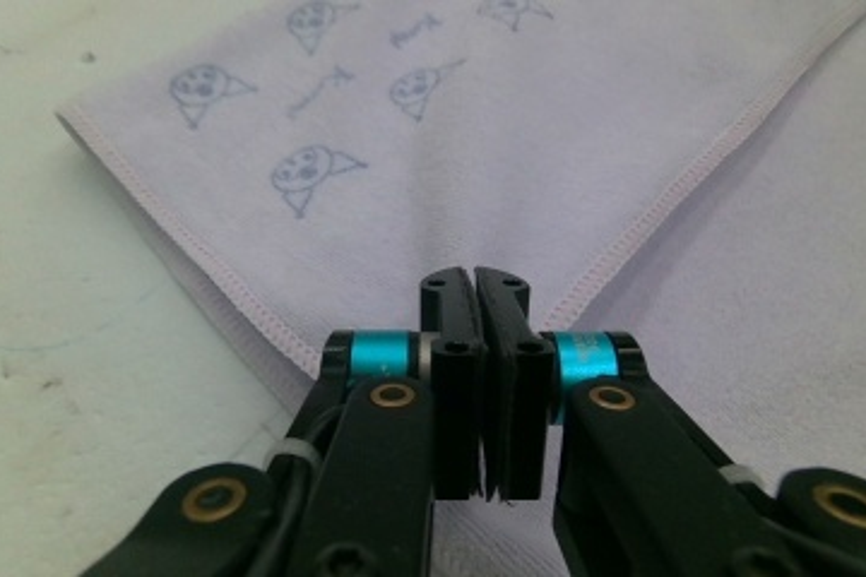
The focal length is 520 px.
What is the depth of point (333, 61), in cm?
20.2
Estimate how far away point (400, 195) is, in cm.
17.1
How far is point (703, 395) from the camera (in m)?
0.136
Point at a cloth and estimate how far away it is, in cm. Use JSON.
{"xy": [366, 145], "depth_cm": 18.2}
